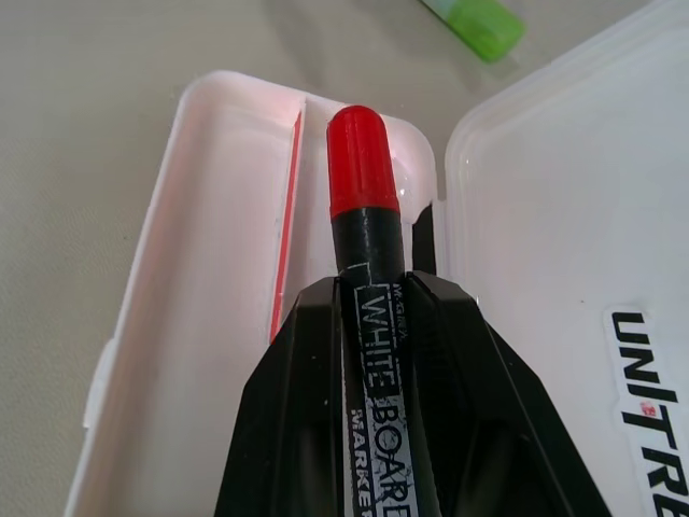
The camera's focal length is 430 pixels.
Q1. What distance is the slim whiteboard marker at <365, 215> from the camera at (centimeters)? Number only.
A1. 9.5

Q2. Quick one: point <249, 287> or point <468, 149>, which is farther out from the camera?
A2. point <468, 149>

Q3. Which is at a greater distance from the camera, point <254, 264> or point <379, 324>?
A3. point <254, 264>

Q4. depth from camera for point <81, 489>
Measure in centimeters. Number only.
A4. 9.9

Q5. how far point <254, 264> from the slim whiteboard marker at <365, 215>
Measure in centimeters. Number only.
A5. 4.9

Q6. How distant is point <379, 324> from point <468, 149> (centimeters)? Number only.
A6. 9.8

